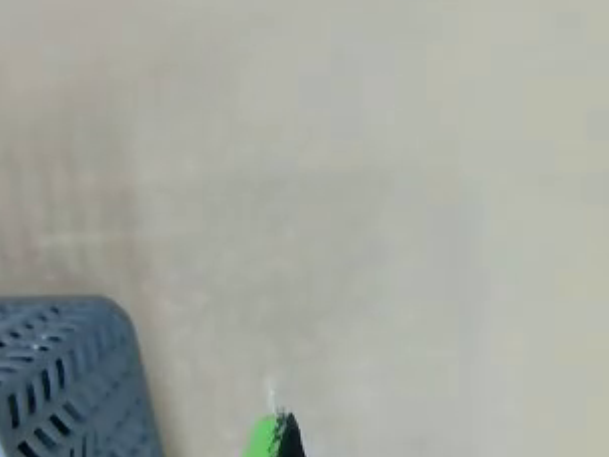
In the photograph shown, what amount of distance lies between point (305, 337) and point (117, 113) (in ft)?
0.434

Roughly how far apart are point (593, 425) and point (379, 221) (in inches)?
5.38

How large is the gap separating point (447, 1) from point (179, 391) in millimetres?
219

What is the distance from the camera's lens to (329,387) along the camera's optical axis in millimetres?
329

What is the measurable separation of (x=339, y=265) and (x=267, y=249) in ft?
0.107

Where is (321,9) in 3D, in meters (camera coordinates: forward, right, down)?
(0.291, 0.006, -0.090)

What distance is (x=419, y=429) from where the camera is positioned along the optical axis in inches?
12.75

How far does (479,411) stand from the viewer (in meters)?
0.316

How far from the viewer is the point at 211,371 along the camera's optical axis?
1.116 feet

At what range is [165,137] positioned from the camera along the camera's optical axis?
12.53 inches

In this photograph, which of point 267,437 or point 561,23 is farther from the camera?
point 561,23

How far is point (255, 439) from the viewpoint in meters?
0.132

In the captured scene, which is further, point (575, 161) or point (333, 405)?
point (333, 405)

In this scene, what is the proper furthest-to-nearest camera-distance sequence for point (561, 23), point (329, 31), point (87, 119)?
point (87, 119)
point (329, 31)
point (561, 23)

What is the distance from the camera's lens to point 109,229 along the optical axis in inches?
13.19

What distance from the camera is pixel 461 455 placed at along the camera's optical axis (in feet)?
1.059

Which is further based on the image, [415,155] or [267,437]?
[415,155]

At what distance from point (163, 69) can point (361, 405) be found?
176mm

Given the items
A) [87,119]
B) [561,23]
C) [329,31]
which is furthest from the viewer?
[87,119]

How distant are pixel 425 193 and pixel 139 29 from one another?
0.145 metres

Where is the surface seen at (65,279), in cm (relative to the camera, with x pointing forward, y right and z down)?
(34.7, -11.9, 2.4)

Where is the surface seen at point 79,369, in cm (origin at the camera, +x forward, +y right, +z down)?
(29.2, -9.5, 5.8)

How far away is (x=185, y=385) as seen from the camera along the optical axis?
34.5 centimetres
